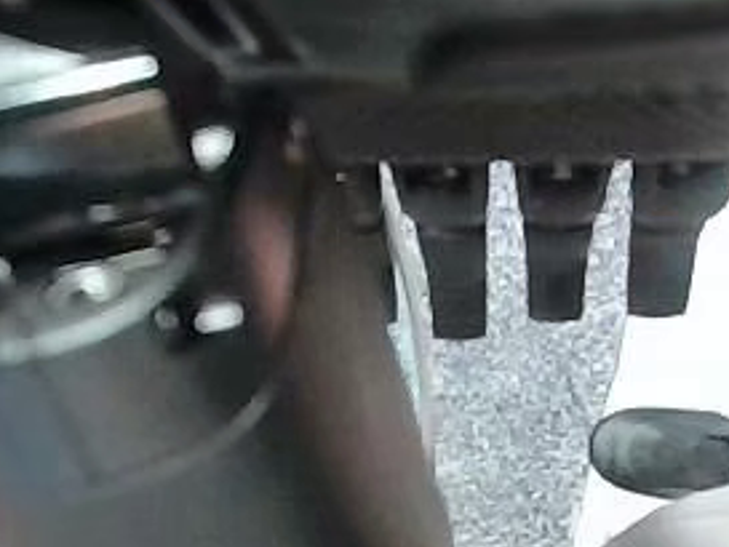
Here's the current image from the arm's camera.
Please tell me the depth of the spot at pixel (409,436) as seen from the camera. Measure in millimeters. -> 80 mm
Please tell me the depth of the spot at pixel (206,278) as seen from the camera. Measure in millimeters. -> 57 mm
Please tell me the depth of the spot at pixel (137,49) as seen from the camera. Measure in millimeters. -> 59 mm
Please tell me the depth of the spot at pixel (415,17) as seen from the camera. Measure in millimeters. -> 55 mm
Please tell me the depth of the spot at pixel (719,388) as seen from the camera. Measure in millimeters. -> 540 mm
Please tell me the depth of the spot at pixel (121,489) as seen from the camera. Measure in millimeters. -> 60 mm
